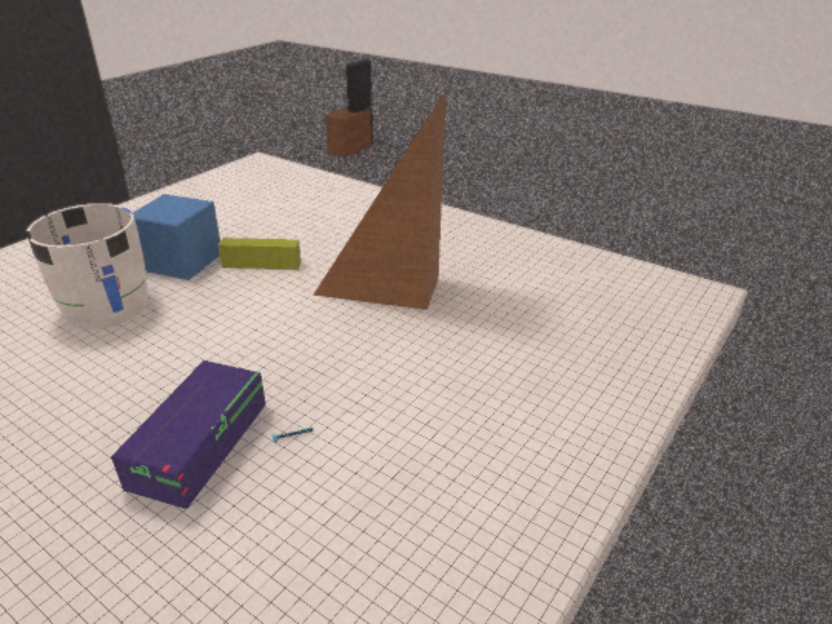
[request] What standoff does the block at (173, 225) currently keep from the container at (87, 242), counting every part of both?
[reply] 2 cm
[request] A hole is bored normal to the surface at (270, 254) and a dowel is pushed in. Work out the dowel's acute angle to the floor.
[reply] 2°
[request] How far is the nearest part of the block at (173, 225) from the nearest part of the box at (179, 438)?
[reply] 16 cm
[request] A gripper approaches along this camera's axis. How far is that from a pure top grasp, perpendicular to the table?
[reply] 57°
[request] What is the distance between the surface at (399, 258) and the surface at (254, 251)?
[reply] 14 cm
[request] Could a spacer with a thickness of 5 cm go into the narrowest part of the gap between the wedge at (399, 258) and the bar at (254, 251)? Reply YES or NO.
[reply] NO
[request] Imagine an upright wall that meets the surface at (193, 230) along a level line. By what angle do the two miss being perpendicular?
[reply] 90°
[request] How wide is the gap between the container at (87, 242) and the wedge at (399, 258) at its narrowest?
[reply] 13 cm
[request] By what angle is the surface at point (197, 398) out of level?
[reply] 0°
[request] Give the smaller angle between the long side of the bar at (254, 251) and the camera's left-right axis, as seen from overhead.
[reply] 2°
